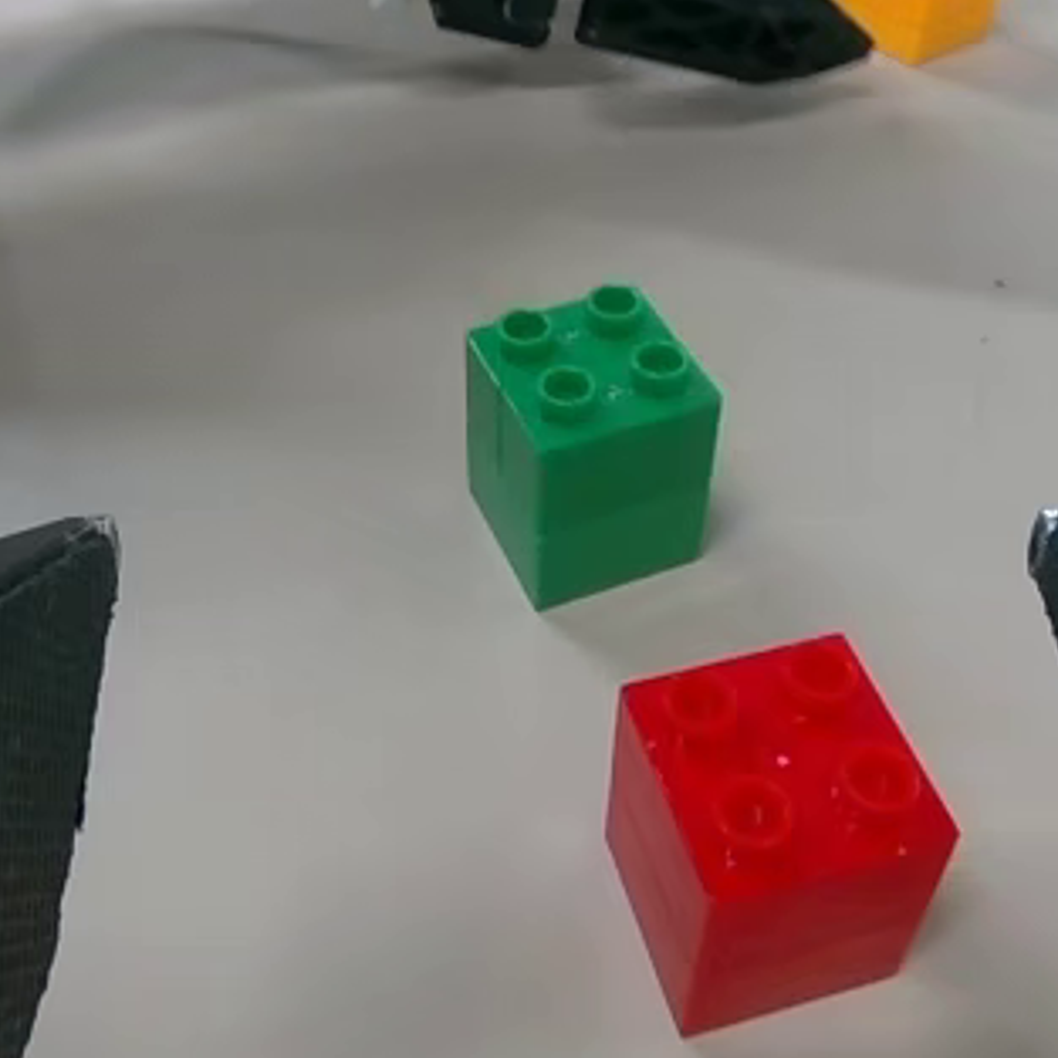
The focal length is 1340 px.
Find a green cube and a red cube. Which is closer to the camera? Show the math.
Green cube: pixel (589, 407), depth ≈ 19.8 cm
Red cube: pixel (779, 819), depth ≈ 14.8 cm
Compare the depths: 14.8 < 19.8
Answer: red cube
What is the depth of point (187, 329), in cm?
27.4
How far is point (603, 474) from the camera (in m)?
0.203
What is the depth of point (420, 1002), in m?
0.172
